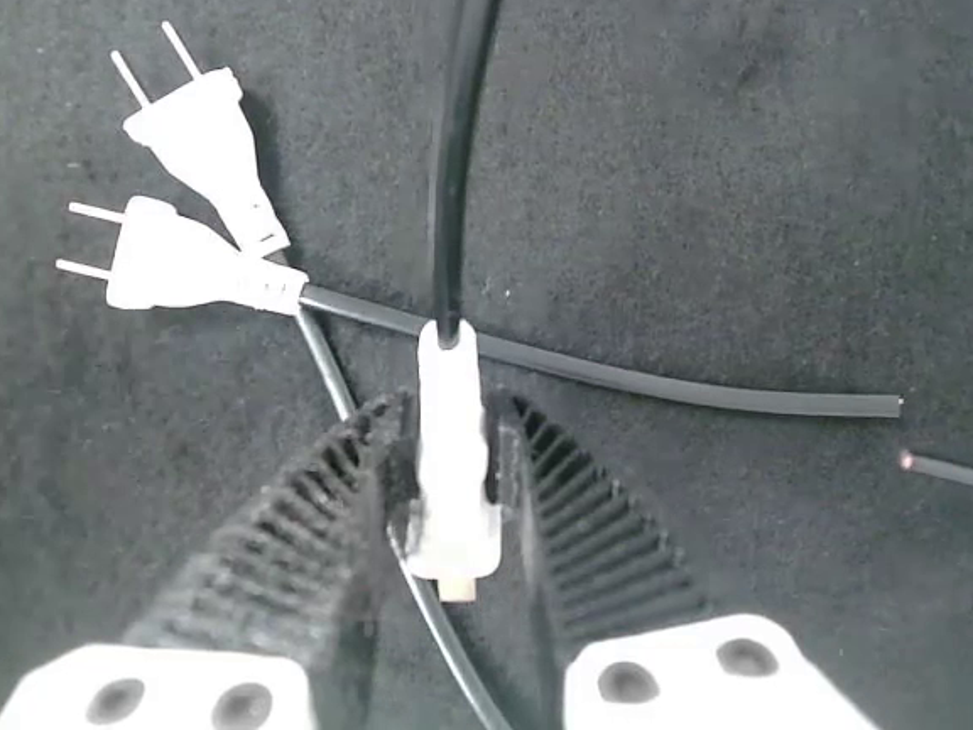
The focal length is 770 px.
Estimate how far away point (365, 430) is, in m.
0.116
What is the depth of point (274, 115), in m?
0.175
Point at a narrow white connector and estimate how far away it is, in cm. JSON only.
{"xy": [455, 534], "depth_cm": 12.1}
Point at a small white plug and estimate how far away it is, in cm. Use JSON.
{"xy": [173, 264], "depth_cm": 17.0}
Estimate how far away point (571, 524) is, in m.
0.098
